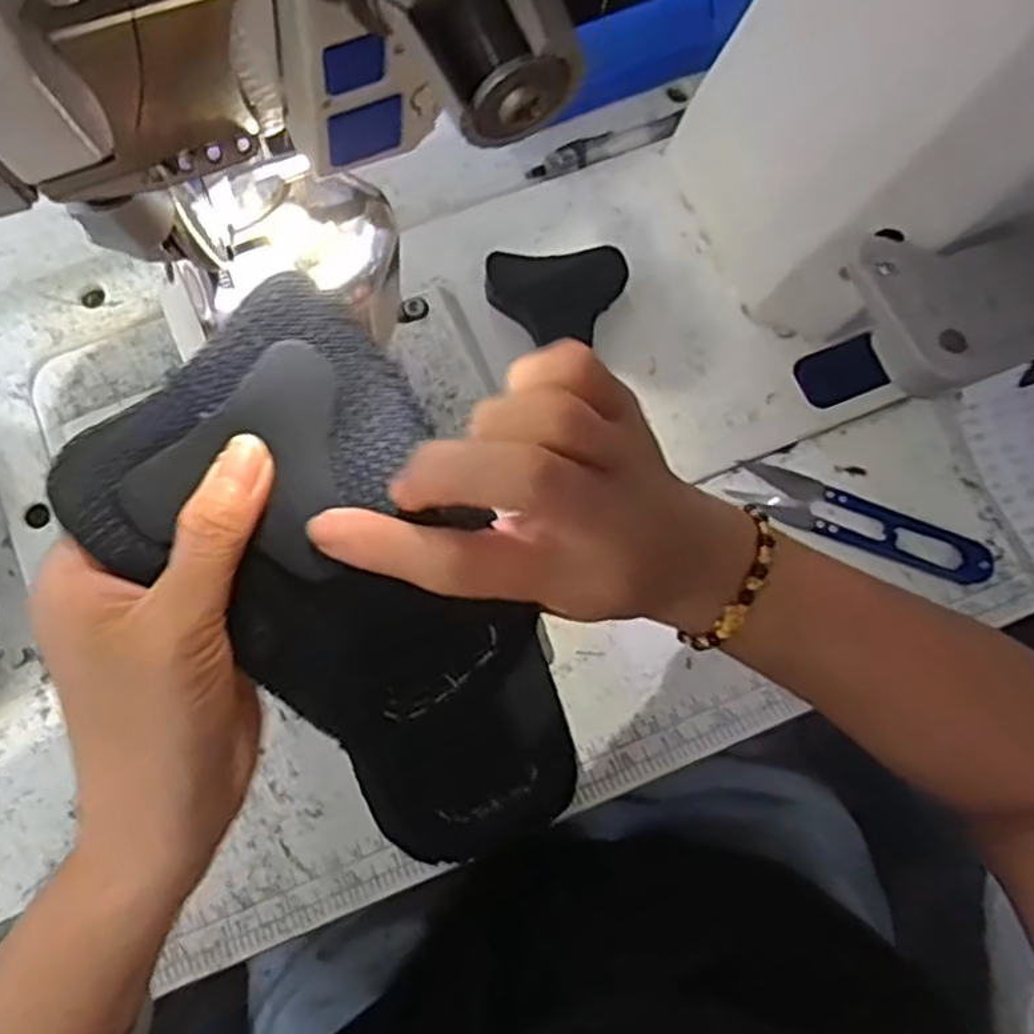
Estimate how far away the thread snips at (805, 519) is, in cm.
41.4
